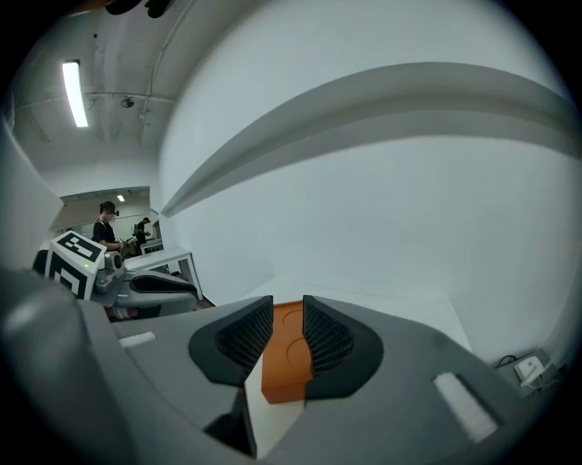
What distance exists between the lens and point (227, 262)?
3.309 ft

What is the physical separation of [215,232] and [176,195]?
78.0 centimetres

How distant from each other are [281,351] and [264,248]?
544 mm

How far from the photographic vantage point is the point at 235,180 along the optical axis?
0.767 m

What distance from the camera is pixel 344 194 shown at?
0.452 meters

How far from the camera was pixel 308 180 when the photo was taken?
51.4 centimetres

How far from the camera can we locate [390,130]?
318 mm

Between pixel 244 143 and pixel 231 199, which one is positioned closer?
pixel 244 143

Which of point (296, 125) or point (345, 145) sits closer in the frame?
point (345, 145)

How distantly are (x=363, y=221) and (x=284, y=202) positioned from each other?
33.4 centimetres

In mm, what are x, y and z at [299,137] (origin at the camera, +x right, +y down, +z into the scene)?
(32, -375, 493)

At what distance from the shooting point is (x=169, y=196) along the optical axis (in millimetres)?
1324

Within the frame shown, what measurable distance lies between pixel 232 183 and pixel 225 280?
817 millimetres

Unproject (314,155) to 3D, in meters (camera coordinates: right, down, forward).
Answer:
(0.085, -0.283, 0.480)

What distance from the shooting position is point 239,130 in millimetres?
460

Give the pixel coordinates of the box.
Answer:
[288,364]

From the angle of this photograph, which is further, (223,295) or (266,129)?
(223,295)

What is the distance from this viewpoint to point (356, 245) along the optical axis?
1.534 feet
